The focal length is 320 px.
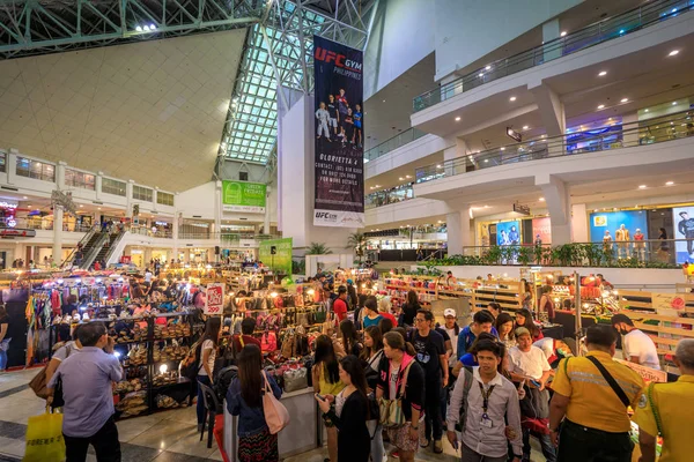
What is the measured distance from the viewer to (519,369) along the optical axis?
326 cm

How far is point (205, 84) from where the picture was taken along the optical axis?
2280 cm

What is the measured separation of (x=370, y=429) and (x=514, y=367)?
5.51 ft

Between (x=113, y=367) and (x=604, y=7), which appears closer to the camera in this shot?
(x=113, y=367)

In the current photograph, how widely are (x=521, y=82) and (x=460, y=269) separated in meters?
7.50

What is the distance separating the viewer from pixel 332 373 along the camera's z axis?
299cm

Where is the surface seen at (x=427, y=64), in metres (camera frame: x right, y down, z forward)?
(4.51, -9.37, 18.00)

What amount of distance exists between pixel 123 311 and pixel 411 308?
5494 millimetres

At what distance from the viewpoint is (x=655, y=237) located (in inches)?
523

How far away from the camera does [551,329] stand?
17.9ft

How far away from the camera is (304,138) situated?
19453 millimetres

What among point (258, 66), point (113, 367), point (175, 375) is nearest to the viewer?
point (113, 367)

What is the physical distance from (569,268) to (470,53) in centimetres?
1028

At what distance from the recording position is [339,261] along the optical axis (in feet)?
59.6

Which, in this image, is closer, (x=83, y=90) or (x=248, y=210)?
(x=83, y=90)

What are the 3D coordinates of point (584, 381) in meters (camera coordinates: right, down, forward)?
(1.56, 0.99, 2.11)

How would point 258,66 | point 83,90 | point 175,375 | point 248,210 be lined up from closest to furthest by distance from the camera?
point 175,375 → point 83,90 → point 258,66 → point 248,210

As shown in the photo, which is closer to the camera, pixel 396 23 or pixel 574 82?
pixel 574 82

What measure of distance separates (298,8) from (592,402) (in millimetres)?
22744

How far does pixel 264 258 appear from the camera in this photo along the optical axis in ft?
66.2

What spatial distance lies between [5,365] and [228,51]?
72.2 ft

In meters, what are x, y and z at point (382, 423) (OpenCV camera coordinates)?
(0.30, 1.63, 2.72)

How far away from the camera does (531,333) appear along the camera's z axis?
3.97 metres
